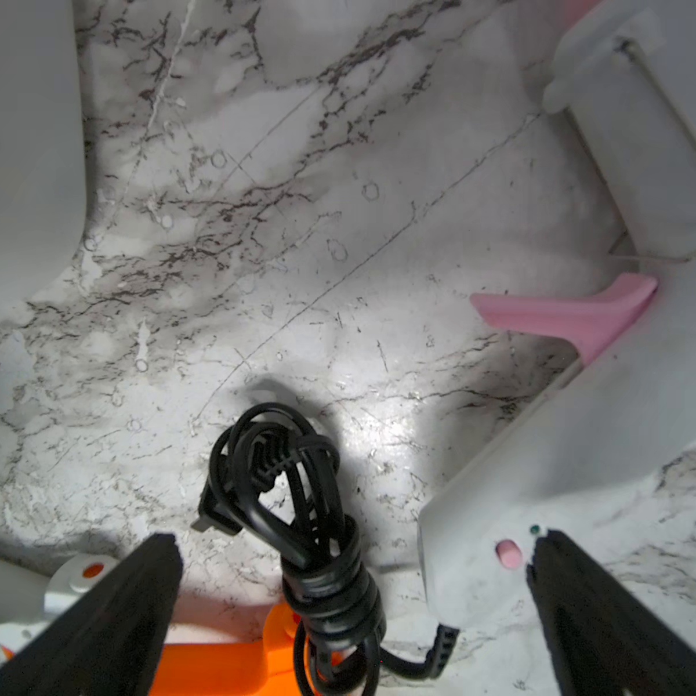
1. The pink-triggered glue gun located at column 687, row 374: nearer than 16 cm to the end effector's fingertips?
yes
